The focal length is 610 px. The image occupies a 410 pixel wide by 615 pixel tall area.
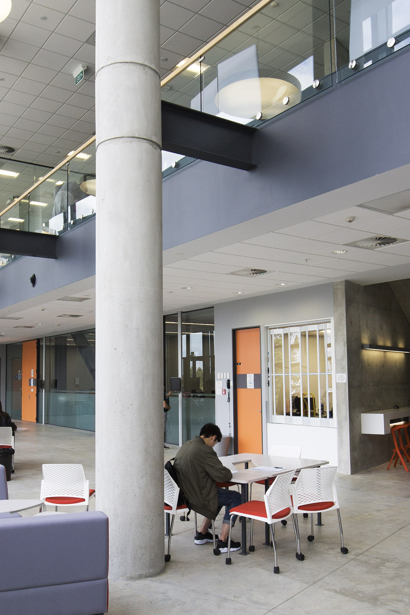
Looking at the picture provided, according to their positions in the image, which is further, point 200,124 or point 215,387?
point 215,387

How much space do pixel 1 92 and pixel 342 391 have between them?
8306mm

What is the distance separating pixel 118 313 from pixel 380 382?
8.50 m

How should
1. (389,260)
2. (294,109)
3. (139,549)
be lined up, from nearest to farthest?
(139,549), (294,109), (389,260)

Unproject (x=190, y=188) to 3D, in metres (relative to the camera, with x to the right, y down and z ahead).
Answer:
(-0.20, -1.55, 8.08)

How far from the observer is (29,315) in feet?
55.0

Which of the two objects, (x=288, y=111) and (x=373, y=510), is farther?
(x=373, y=510)

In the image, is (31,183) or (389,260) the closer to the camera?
(389,260)

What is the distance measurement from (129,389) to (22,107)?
344 inches

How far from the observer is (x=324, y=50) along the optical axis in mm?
6197

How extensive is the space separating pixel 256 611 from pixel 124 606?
3.21 feet

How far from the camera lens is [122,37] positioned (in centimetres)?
514

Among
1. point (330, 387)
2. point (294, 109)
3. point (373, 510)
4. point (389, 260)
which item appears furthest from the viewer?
point (330, 387)

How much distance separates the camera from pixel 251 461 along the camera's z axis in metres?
7.74

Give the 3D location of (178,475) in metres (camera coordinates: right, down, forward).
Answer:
(-0.27, 1.69, 6.05)

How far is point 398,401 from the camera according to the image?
42.6ft

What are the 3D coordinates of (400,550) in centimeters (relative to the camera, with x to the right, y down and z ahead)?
(195, 244, 606)

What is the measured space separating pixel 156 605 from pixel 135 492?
872mm

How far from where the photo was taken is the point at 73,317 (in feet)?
56.8

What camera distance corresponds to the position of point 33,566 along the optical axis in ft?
11.8

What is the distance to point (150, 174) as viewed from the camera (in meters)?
5.14

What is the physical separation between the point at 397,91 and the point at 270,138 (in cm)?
166

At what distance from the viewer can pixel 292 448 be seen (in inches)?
425
